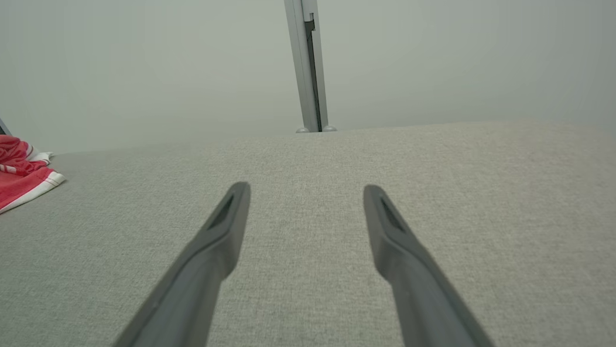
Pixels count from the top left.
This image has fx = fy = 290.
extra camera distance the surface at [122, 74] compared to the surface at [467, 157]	16.2 inches.
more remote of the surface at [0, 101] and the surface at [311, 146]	The surface at [0, 101].
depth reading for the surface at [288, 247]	9.2 inches.
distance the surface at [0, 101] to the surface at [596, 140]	54.7 inches.
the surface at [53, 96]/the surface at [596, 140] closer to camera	The surface at [596, 140].
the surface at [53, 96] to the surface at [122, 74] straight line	10.1 inches.
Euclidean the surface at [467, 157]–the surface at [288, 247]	8.9 inches.
